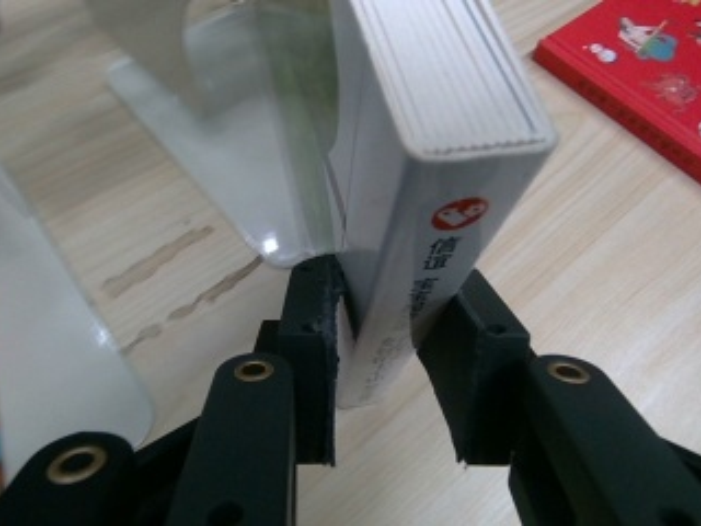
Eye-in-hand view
more remote of pixel (x=266, y=117) and pixel (x=421, y=478):
pixel (x=266, y=117)
pixel (x=544, y=419) z distance from camera:
0.066 meters
estimated depth of pixel (x=226, y=53):
0.228 meters
